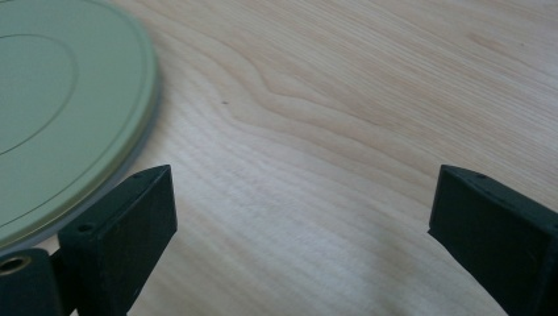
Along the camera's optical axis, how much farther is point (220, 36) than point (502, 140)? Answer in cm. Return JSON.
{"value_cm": 4}

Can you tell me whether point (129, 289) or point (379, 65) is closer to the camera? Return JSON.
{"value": "point (129, 289)"}

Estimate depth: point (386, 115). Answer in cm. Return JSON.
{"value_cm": 15}

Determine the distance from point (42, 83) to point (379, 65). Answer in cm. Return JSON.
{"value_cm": 18}

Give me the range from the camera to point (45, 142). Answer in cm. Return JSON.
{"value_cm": 13}

